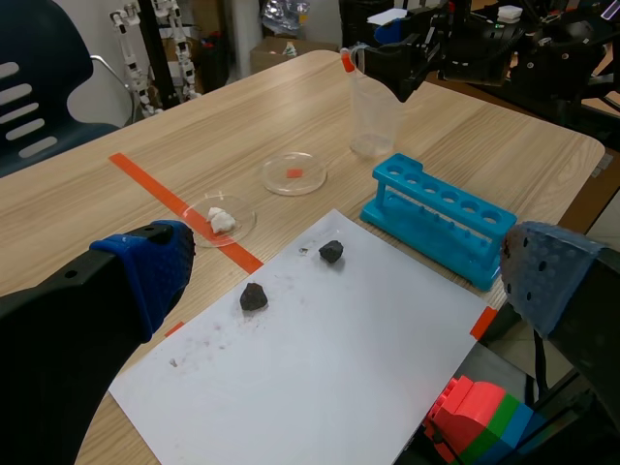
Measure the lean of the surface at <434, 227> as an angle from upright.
about 86 degrees
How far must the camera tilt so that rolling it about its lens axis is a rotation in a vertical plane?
about 44 degrees
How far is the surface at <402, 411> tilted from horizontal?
about 1 degree
